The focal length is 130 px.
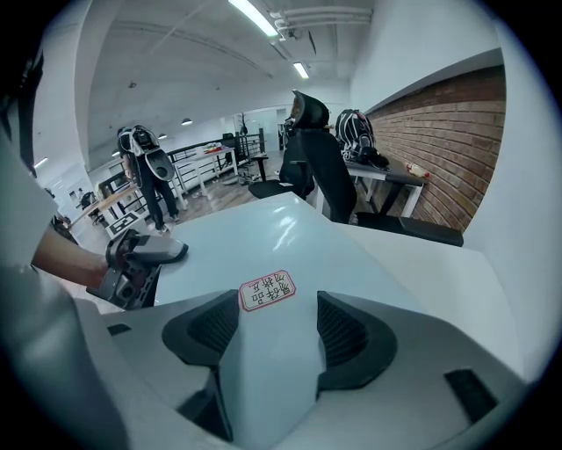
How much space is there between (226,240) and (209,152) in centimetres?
318.7

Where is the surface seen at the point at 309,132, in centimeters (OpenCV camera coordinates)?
(13.0, -40.2, 49.4)

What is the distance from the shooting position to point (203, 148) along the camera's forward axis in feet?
8.533

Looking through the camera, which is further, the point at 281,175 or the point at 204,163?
the point at 204,163

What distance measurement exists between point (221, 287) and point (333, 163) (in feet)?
2.337

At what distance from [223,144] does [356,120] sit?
369.8 centimetres

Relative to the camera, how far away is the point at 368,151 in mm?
781

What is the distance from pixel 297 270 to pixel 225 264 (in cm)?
7.1

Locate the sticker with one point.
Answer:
(267, 289)

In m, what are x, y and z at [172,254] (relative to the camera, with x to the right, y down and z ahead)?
(-0.126, 0.034, 0.130)

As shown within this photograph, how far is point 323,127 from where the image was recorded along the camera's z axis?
63.7 cm

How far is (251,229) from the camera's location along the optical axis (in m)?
0.153

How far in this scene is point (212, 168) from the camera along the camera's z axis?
3.421 m

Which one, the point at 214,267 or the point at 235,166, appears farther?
the point at 235,166

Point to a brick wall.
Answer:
[439,141]

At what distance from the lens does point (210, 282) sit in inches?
4.45

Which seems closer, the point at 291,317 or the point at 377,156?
the point at 291,317

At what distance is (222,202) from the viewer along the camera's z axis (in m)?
2.183

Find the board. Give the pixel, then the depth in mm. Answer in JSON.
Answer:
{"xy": [263, 237], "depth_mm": 144}

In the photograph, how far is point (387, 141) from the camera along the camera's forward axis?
124.8 centimetres
